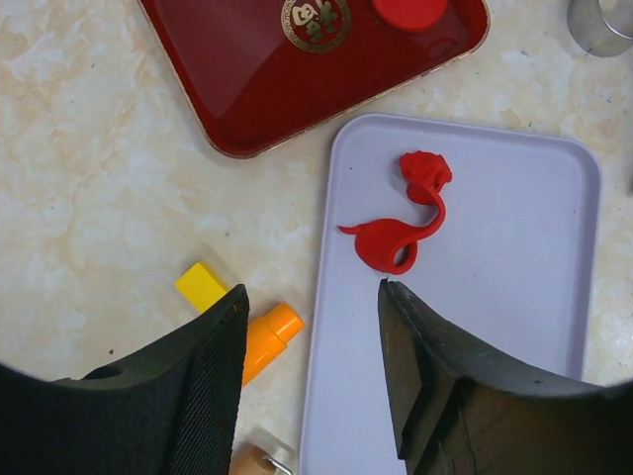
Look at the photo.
Taking 6 centimeters as the threshold, is the spot at [626, 417] beyond it from the camera? Return a boolean.
Answer:
false
farther from camera: the yellow block seen at [202, 285] than the spot at [226, 404]? Return a boolean.
Answer:
true
What's the distance from my viewpoint to the lilac board seen at [506, 267]?
Answer:
Roughly 34.7 centimeters from the viewpoint.
how far the dough seen at [380, 243] from the yellow block seen at [202, 285]
Answer:
~13.6 centimeters
Less than 50 centimeters between the lens and the dough seen at [380, 243]? Return a boolean.
Answer:
true
Say the depth of the spot at [197, 160].
Answer:
The camera is 33.5 centimeters from the spot at [197, 160].
distance from the lilac board seen at [506, 267] to the spot at [626, 417]?
Answer:
roughly 33.1 centimeters
